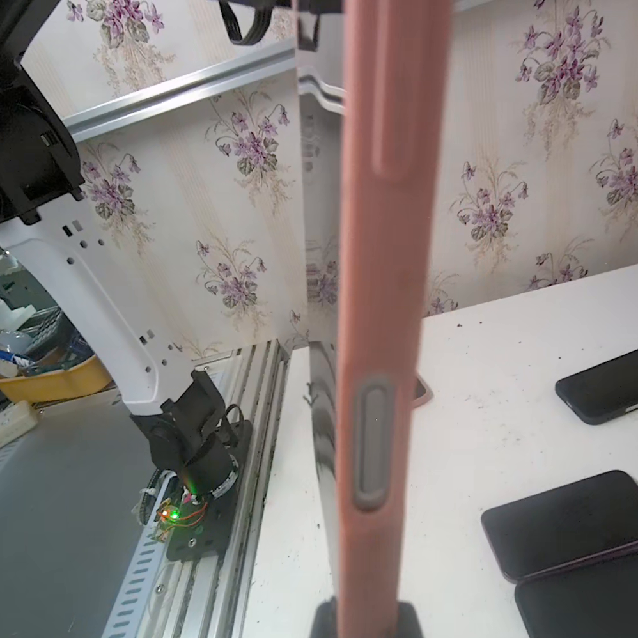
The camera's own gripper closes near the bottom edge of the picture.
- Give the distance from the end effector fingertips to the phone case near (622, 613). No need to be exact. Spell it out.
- Thirty-four centimetres
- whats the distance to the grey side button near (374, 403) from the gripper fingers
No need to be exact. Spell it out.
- Six centimetres
